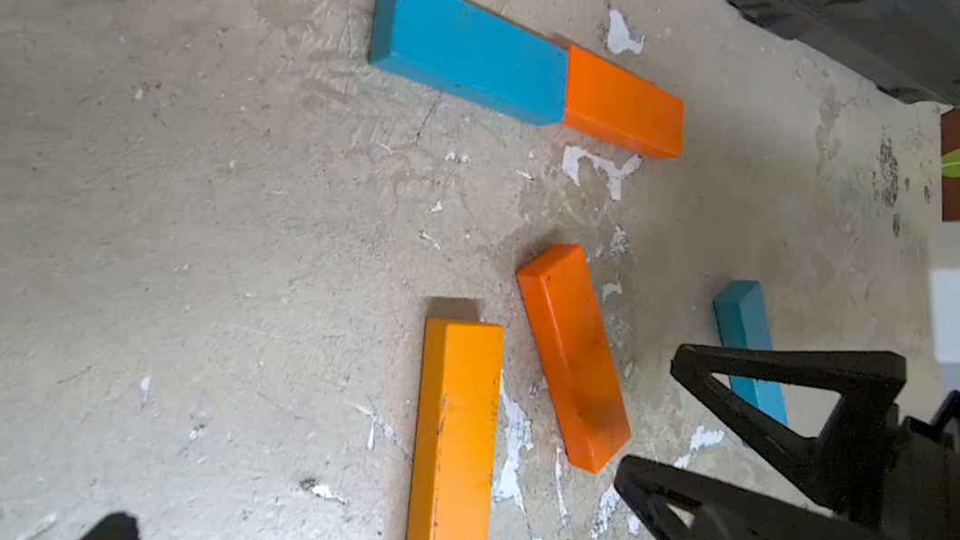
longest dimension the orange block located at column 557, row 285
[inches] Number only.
3.6
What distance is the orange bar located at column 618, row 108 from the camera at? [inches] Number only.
11.0
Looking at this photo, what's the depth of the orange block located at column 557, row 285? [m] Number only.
0.252
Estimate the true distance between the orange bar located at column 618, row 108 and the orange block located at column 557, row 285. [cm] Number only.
8.5
